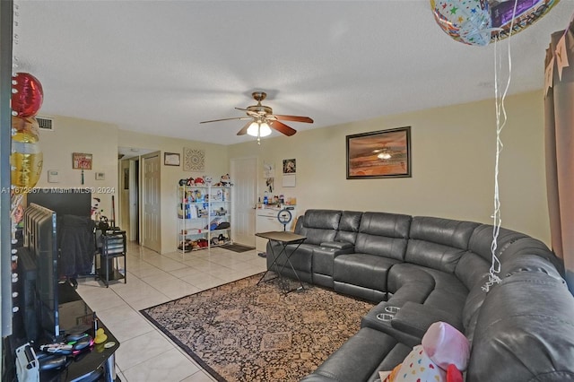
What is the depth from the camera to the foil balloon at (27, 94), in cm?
152.2
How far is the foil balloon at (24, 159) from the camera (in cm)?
117.4
